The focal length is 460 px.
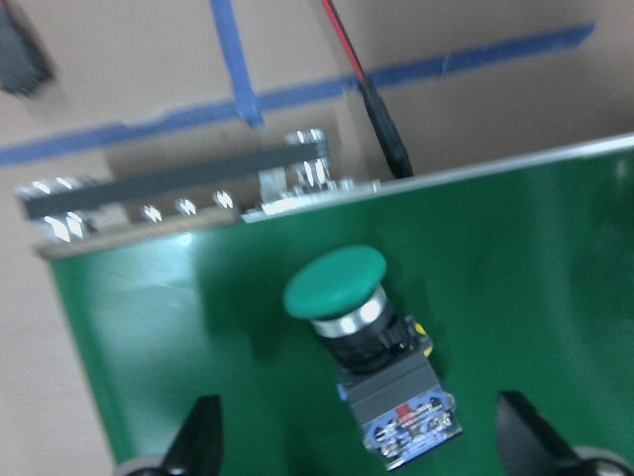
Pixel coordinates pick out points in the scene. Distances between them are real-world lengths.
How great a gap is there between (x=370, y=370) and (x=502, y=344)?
56 mm

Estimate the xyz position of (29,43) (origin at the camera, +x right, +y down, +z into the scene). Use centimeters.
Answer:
(-13.8, -9.4, 21.8)

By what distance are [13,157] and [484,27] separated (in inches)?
9.88

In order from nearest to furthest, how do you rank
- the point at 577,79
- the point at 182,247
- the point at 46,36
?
1. the point at 182,247
2. the point at 46,36
3. the point at 577,79

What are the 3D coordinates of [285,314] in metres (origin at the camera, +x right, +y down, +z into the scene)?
(-0.013, 0.029, 0.180)

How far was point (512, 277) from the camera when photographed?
18.4 centimetres

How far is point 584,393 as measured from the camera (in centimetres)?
19.5

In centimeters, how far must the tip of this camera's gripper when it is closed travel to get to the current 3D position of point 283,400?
3.9

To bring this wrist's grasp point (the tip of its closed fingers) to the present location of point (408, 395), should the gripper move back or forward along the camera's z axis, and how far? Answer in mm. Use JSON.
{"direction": "forward", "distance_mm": 19}

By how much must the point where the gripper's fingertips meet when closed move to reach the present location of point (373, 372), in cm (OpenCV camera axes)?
(0.9, -0.6, 1.9)

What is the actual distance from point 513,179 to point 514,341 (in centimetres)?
6.6

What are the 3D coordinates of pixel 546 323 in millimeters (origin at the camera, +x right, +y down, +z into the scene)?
(93, 34, 188)

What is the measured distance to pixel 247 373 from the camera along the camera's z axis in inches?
7.23

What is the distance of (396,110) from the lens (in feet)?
0.797

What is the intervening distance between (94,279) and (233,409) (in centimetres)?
7.4

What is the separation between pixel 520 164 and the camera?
0.577 ft

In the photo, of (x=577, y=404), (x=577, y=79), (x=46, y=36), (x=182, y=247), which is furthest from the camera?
(x=577, y=79)

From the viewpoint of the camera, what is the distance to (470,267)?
18.2 centimetres

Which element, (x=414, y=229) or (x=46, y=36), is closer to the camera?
(x=414, y=229)

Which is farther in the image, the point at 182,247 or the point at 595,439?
the point at 595,439

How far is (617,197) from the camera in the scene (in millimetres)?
181

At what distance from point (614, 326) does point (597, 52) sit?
5.86 inches

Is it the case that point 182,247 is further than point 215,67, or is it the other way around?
point 215,67

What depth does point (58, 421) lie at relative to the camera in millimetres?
262

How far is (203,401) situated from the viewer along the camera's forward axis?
141 mm

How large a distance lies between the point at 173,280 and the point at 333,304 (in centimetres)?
6.1

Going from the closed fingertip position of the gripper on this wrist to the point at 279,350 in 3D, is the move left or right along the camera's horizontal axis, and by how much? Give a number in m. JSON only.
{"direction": "left", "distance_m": 0.028}
